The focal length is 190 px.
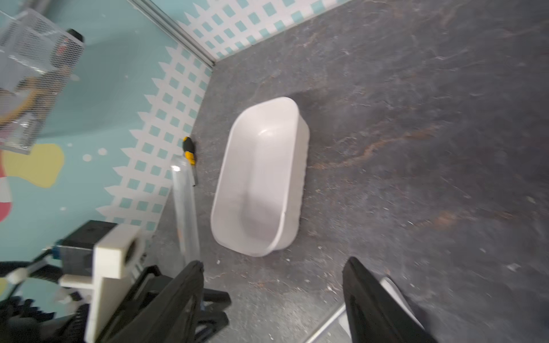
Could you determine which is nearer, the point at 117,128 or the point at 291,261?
the point at 291,261

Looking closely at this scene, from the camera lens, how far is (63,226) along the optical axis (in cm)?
53.2

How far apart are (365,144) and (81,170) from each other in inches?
28.75

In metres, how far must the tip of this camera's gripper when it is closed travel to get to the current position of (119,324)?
0.169

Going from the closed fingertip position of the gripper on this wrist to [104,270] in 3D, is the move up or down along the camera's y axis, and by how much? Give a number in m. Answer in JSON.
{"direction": "down", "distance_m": 0.026}

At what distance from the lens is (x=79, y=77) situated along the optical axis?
1.726 feet

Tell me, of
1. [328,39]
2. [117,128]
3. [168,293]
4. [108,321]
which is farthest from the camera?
[117,128]

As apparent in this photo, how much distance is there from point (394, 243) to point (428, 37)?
276 millimetres

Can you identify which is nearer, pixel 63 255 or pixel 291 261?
pixel 63 255

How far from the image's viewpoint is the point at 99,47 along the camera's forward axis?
0.552 metres

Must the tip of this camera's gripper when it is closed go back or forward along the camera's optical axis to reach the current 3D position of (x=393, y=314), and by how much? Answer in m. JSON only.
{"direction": "back", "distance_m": 0.031}

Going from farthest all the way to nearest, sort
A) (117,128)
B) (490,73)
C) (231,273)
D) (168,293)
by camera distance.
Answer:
(117,128), (231,273), (490,73), (168,293)

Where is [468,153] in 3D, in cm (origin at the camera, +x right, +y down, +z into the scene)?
(22.2, -1.3, 21.4)

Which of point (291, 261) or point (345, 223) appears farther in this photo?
point (291, 261)

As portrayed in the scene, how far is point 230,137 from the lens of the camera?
397mm

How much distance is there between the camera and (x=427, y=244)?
0.213m

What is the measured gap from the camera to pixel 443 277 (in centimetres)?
19.7

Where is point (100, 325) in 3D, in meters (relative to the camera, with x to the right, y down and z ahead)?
(-0.143, 0.126, 0.162)

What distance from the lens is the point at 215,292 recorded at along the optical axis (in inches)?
7.74

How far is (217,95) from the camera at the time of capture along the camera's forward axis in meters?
0.639

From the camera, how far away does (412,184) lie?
237mm

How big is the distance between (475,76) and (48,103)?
729 millimetres

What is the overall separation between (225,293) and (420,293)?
20.7 centimetres

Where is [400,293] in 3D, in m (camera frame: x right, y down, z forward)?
(0.145, 0.133, 0.213)

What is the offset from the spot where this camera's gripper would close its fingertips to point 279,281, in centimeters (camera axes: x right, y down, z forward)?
(1.5, 12.1, 21.1)

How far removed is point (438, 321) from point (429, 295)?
0.021m

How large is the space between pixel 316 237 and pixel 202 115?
557 millimetres
